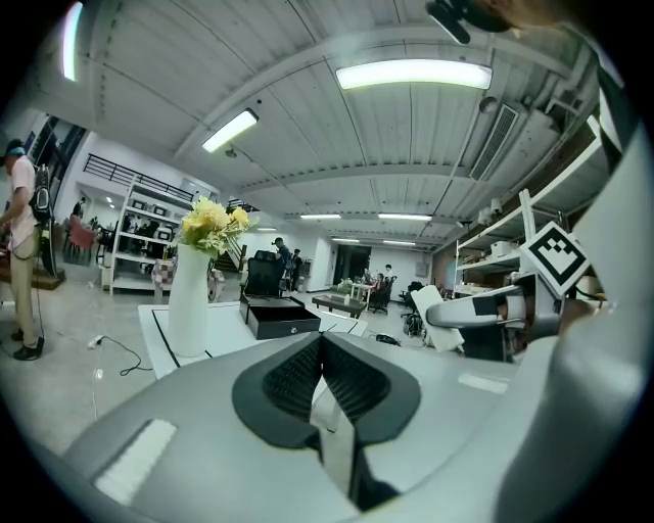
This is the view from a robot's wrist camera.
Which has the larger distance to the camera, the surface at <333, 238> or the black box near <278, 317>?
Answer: Farther: the surface at <333, 238>
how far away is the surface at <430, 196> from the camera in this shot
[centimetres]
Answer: 284.0 centimetres.
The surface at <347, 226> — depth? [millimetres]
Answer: The surface at <347, 226> sits about 5395 millimetres away.
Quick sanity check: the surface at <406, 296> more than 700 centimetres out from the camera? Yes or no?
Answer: No
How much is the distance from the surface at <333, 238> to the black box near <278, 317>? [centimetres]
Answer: The distance is about 495.7 centimetres.
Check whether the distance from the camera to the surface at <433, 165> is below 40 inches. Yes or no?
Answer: No
